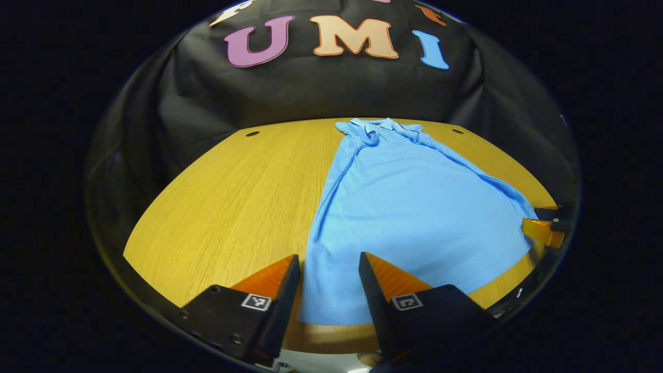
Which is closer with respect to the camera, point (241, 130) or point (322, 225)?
point (322, 225)

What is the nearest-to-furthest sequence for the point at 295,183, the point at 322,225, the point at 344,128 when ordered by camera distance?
the point at 322,225 → the point at 295,183 → the point at 344,128

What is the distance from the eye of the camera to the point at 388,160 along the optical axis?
302mm

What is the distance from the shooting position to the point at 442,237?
0.157 meters

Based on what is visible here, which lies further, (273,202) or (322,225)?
(273,202)

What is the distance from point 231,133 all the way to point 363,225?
744 millimetres

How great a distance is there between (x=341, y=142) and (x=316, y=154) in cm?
6.5

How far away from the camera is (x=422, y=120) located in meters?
0.599

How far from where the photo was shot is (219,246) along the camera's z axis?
16.5 cm

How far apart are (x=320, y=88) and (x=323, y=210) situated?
566 millimetres

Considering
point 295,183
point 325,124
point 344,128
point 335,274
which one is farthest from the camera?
point 325,124

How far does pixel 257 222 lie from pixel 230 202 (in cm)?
7.9

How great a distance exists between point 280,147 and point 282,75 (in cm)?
38.0

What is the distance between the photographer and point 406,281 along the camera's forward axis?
9.0 centimetres

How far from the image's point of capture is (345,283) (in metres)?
0.132

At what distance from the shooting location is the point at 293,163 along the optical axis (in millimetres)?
325

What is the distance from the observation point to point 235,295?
0.063 metres

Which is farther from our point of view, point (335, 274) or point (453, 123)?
point (453, 123)

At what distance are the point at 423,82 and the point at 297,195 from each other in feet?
2.291

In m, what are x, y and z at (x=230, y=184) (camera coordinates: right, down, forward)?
(-0.193, -0.008, 0.276)

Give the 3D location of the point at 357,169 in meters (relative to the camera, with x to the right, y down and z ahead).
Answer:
(0.045, -0.037, 0.284)

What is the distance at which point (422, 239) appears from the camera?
6.34 inches

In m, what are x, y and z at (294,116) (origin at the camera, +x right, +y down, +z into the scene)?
(-0.152, -0.338, 0.612)
